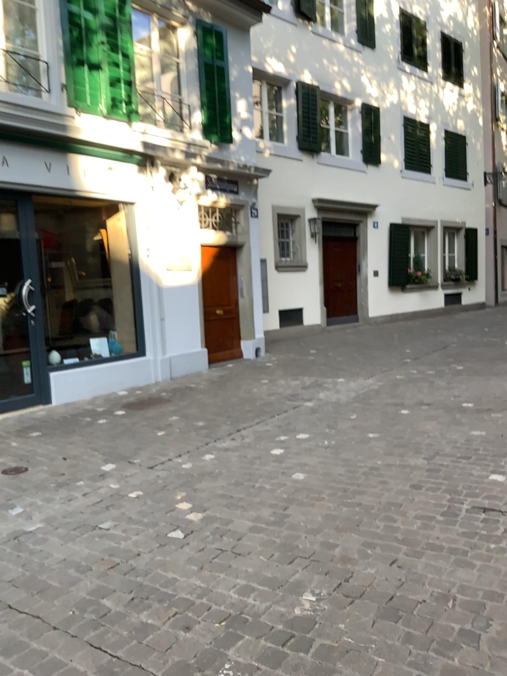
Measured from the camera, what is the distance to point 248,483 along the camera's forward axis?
12.4 ft

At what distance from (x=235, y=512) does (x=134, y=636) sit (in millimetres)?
1170

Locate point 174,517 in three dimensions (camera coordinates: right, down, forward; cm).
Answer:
(-45, 107, 326)

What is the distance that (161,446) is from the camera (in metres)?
4.86

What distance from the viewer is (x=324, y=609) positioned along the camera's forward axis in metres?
2.22

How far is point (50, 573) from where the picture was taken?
2.70 metres

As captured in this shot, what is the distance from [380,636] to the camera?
203 centimetres

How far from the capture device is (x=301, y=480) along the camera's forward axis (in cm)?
373

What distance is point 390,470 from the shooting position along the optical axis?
378cm

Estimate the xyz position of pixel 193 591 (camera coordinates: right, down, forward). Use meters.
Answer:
(-0.26, 1.12, 2.43)

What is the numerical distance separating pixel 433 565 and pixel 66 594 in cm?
162

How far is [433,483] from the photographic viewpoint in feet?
11.4

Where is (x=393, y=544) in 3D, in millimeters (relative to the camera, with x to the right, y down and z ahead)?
(681, 1029, 2732)

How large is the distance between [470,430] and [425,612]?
2.58 meters

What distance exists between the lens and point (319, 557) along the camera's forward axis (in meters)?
2.66
